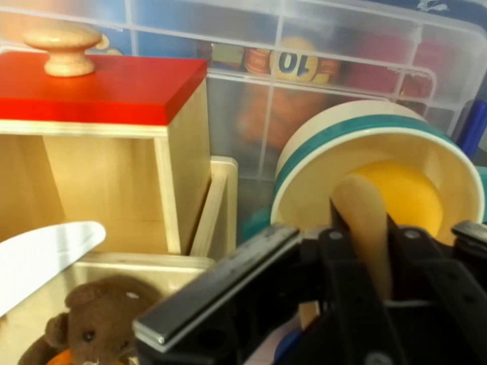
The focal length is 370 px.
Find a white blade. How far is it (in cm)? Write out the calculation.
Pixel: (35, 265)
Edges: (14, 237), (47, 281)
Apparent size = √((47 - 14)² + (281 - 237)²) = 55 px
Actual size ≈ 2.4 cm
Depth = focal length · actual size / apparent size = 370 · 2.4 / 55 = 16.1 cm
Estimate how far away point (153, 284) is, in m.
0.171
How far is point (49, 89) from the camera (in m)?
0.156
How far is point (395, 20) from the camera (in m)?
0.223
